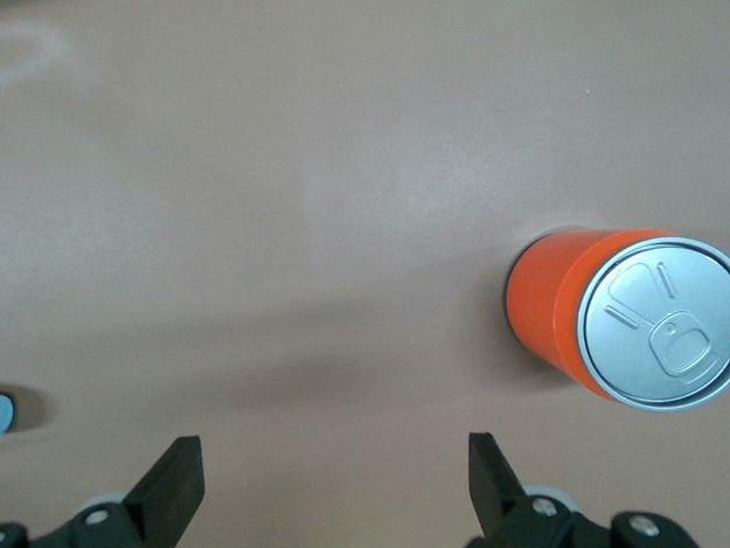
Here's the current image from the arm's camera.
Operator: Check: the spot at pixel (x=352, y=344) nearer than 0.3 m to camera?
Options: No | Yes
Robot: No
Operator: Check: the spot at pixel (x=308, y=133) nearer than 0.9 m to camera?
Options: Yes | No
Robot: Yes
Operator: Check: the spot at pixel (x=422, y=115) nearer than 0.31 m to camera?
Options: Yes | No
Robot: No
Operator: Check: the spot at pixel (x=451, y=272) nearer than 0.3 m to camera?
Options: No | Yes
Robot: No
